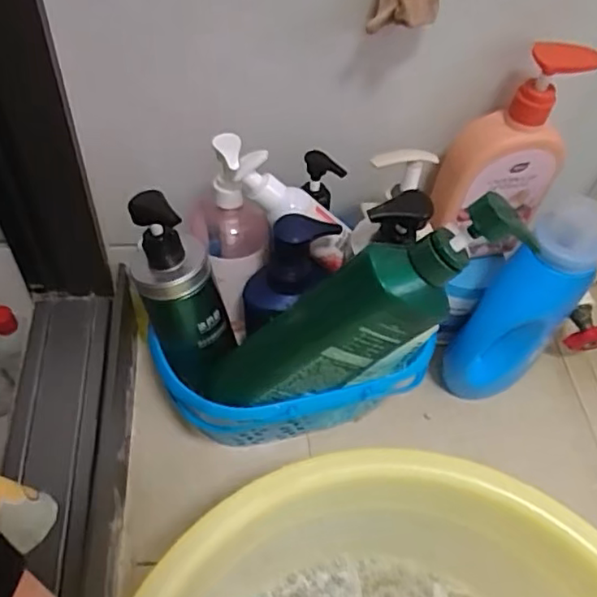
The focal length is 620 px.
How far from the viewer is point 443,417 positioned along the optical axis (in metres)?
0.660

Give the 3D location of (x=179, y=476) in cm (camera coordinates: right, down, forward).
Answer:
(-11.5, 17.1, 59.6)

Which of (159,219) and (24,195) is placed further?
(24,195)

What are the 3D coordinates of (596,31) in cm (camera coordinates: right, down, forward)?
(24.1, -21.7, 51.2)

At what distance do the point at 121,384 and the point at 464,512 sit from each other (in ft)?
1.185

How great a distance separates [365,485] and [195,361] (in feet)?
0.566

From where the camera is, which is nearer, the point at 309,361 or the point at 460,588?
the point at 309,361

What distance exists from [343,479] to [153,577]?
144 mm

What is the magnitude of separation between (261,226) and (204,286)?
0.080 m

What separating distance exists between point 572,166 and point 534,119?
0.133 meters

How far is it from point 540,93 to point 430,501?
0.327 meters

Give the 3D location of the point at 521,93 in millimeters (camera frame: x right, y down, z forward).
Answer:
(179, -164, 504)

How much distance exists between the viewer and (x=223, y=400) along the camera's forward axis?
0.504m

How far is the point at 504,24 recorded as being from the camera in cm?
49.8

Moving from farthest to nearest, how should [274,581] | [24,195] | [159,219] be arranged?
[24,195]
[274,581]
[159,219]

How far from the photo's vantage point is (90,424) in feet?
2.052

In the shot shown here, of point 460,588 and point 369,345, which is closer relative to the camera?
point 369,345

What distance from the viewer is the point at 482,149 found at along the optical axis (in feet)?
1.757

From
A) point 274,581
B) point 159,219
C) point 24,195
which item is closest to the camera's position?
point 159,219

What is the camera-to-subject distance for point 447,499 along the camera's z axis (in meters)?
0.453

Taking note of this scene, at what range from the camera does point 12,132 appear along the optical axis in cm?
51.4

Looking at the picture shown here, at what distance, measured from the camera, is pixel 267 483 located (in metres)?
0.435

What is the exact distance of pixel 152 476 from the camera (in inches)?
23.27
